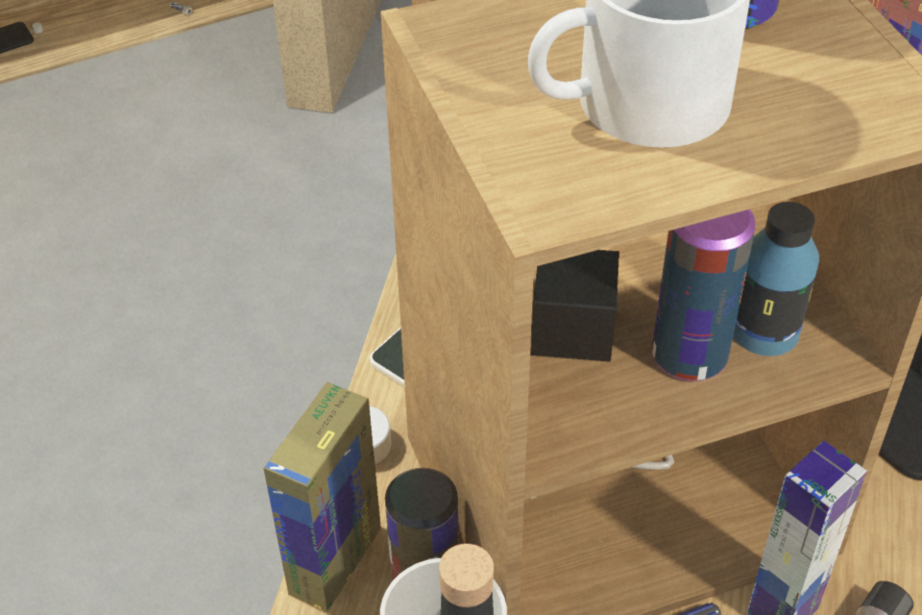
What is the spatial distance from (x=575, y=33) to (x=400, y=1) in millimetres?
1988

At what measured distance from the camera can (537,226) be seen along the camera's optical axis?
0.731m

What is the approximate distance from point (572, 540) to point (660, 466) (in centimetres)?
10.3

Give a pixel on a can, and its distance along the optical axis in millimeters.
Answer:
(421, 517), 974 millimeters

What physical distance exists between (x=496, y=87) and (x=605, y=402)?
23.8 centimetres

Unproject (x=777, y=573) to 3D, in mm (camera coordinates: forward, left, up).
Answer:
(1007, -233, -196)

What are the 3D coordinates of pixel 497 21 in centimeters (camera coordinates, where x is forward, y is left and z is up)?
(85.7, -2.3, 17.9)

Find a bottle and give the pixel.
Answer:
[778,282]

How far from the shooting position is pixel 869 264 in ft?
3.044

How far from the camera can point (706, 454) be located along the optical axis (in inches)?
45.73

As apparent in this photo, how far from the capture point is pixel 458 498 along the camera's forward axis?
3.409 feet

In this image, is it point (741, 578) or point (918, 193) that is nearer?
point (918, 193)

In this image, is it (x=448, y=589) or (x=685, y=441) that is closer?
(x=448, y=589)

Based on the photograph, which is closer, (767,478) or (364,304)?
(767,478)

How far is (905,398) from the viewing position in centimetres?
120.1

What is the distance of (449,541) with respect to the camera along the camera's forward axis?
1.002 m

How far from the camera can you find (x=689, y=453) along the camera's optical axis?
116.2cm

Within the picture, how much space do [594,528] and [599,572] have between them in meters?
0.042

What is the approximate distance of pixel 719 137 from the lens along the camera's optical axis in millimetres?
779
